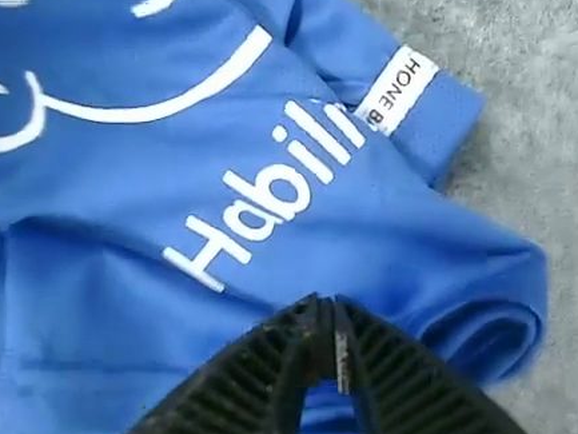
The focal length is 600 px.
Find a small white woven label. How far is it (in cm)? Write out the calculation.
Position in the image: (394, 90)
Edge pixels: (372, 124), (422, 55)
Apparent span = √((422 − 372)² + (124 − 55)²) = 85 px
Physical span ≈ 2.1 cm
Distance = focal length × physical span / apparent span = 600 × 2.1 / 85 = 14.8 cm
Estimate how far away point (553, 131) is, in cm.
18.1
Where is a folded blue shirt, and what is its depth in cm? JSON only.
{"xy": [155, 184], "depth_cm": 14.6}
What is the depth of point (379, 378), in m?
0.106
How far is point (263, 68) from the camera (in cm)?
14.5
